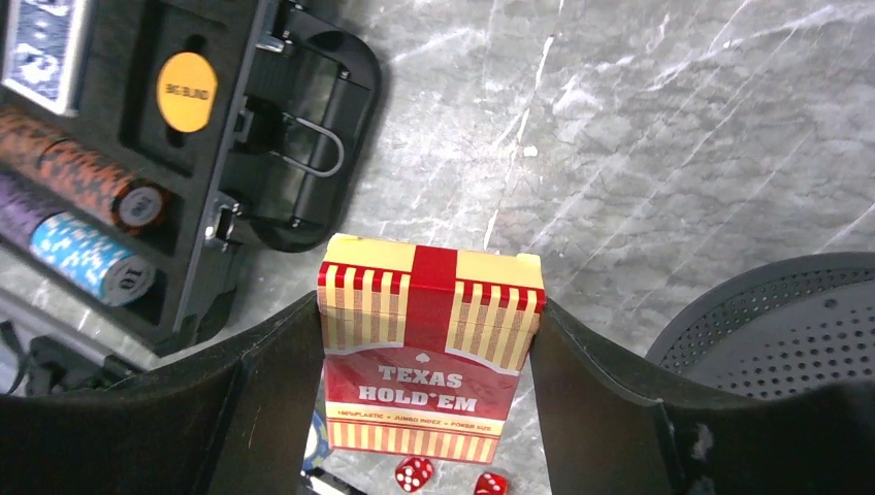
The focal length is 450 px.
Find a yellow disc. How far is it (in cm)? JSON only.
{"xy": [187, 77], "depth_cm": 27.5}
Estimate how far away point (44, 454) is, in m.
0.046
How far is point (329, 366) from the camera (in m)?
0.146
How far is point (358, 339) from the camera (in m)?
0.138
